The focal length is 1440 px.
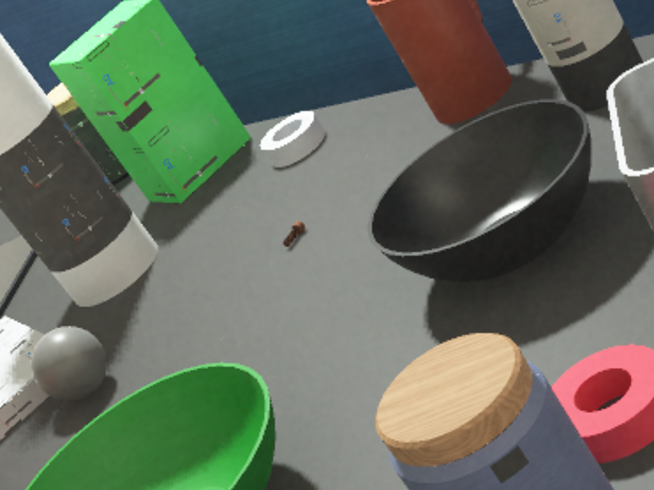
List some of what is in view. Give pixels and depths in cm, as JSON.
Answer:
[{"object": "jar", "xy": [503, 475], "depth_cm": 60.0}, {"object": "bottle", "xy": [14, 143], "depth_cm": 116.9}, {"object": "box", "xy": [152, 99], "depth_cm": 130.0}]

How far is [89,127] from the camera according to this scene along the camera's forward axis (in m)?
1.436

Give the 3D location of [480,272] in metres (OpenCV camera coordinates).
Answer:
(0.093, 0.017, 0.877)

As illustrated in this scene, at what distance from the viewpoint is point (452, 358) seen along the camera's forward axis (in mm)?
638

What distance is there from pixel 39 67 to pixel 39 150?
1.633 ft

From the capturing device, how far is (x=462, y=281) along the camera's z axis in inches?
35.30

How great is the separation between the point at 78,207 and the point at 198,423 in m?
0.346

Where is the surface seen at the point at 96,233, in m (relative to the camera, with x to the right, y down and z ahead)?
(-0.194, -0.009, 1.211)

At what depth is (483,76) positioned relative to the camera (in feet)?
3.669

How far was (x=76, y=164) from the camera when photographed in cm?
120.1

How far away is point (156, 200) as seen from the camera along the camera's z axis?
135.9cm

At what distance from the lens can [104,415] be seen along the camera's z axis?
925 millimetres

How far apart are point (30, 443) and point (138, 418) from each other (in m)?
0.196

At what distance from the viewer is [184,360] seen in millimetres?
1059
